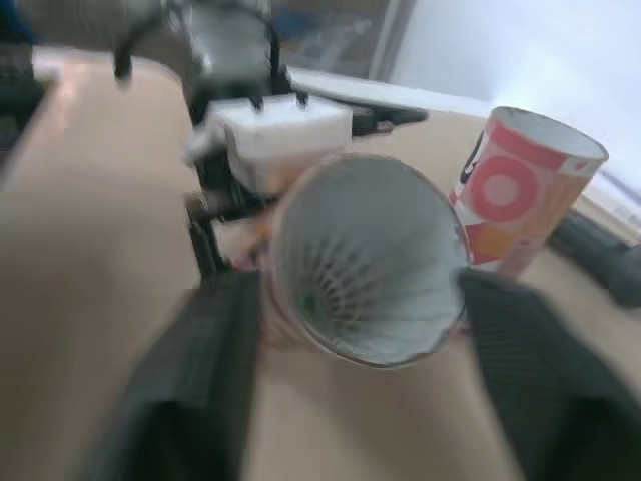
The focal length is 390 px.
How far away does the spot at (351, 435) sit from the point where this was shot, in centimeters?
20.9 centimeters.
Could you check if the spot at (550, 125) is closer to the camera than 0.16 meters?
No.
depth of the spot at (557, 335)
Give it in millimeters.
69 millimeters.
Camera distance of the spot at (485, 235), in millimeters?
235 millimeters.
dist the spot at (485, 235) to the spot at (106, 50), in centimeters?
26.5 centimeters.
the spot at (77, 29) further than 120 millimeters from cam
Yes.
